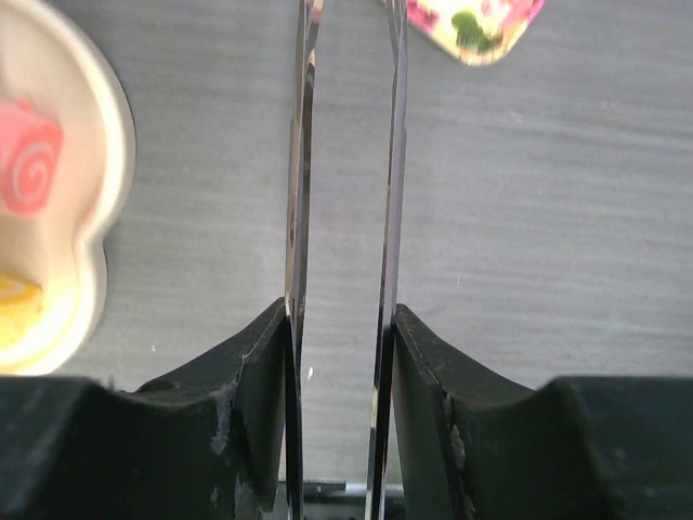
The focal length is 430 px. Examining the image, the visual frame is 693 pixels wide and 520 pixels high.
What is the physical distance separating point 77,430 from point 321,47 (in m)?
0.258

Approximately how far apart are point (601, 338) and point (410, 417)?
0.957 feet

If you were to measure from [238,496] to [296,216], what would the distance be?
0.213 m

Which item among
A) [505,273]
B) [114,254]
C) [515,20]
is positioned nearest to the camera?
[515,20]

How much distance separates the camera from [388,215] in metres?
0.282

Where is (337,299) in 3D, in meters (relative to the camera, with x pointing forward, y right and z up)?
(0.295, -0.008, -0.028)

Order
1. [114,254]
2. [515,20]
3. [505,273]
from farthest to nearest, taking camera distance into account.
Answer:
[505,273], [114,254], [515,20]

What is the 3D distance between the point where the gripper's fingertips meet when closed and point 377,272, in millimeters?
145

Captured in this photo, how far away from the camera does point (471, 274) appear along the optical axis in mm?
299

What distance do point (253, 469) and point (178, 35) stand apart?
0.246m

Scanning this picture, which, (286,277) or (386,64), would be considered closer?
(386,64)

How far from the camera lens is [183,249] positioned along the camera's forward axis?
0.277 m

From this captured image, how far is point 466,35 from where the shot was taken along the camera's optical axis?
0.253 metres

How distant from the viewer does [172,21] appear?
241mm

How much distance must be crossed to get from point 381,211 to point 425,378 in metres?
0.208

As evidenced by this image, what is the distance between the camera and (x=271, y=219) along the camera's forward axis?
0.908ft

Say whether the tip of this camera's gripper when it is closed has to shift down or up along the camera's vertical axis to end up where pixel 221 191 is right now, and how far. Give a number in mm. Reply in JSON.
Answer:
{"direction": "up", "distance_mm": 61}

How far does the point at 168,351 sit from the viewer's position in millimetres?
295

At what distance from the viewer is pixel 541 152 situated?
0.915 feet

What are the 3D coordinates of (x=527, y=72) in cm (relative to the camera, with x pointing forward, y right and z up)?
(26.5, 11.3, 11.8)

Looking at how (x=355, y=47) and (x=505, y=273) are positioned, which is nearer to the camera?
(x=355, y=47)

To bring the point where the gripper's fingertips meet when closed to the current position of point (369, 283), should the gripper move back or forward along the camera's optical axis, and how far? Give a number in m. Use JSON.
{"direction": "forward", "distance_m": 0.145}

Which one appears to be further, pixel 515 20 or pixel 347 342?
pixel 347 342

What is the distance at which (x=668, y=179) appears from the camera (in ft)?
0.955

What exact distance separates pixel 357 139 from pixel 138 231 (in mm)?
153

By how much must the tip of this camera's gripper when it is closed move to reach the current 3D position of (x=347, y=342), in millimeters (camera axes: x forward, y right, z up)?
(156, 2, -42)

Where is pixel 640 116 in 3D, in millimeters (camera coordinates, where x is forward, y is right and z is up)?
(278, 194, 95)
